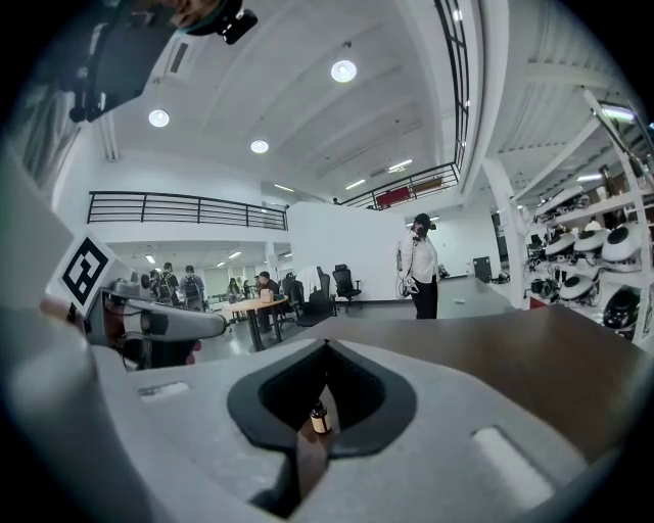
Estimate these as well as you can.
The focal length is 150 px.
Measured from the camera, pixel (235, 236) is 399.8 cm away.
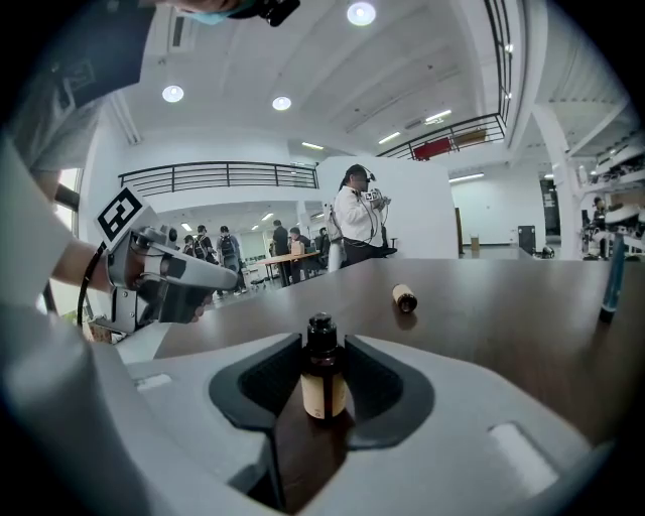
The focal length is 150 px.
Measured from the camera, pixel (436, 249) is 281.3 cm away.
